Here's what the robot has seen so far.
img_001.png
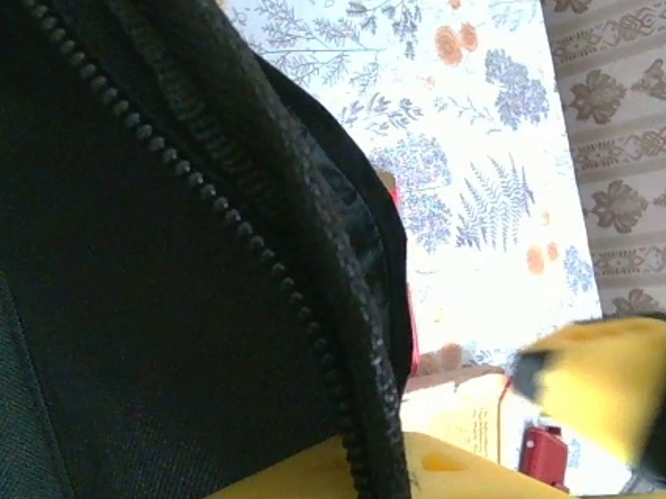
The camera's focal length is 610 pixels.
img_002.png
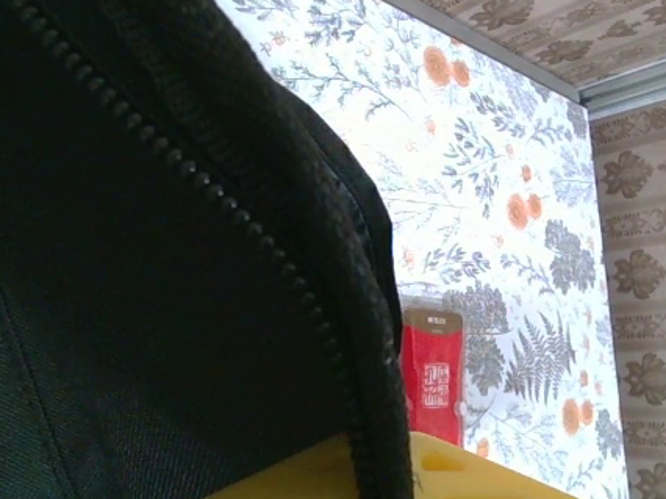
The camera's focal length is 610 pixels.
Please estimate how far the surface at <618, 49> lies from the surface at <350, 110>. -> about 43.9 centimeters
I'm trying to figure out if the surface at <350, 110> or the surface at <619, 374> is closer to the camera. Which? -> the surface at <350, 110>
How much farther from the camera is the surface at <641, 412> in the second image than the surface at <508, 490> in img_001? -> 71.8 centimeters
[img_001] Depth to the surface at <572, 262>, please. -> about 69.2 centimeters
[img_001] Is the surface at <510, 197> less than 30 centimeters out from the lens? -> no
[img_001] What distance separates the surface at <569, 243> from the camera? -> about 69.1 centimeters
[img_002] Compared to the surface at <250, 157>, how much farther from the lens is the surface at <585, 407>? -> about 63.0 centimeters
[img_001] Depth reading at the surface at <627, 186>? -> about 73.1 centimeters
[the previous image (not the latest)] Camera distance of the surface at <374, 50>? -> about 49.6 centimeters
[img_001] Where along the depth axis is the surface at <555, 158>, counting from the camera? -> about 68.8 centimeters
